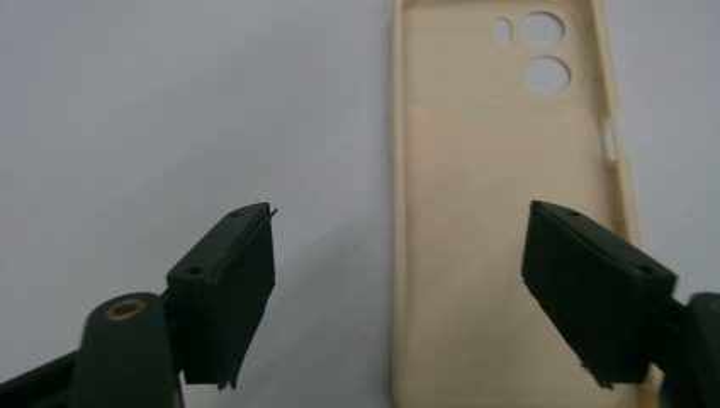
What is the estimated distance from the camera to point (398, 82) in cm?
14.7

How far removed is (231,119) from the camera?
0.15 m

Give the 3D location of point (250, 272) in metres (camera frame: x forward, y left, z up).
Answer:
(0.080, 0.024, -0.015)

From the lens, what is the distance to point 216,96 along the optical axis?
0.15 meters

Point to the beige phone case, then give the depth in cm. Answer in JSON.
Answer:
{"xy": [500, 211], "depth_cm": 13.5}

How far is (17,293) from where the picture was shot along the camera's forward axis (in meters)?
0.14

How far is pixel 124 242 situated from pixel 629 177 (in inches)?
7.48

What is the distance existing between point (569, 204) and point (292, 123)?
0.359 ft

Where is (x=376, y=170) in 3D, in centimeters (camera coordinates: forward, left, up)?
(14.1, -0.6, 1.3)

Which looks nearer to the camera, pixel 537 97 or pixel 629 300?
pixel 629 300

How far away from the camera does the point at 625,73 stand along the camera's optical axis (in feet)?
0.48

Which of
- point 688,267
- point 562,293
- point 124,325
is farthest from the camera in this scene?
point 688,267

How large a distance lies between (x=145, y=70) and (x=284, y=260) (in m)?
0.10

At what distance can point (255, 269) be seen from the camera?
8.4 centimetres

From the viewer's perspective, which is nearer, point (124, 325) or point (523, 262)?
point (124, 325)

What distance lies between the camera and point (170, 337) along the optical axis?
2.44 inches

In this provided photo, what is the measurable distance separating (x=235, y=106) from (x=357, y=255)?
3.12 inches

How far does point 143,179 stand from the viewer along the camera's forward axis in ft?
0.47
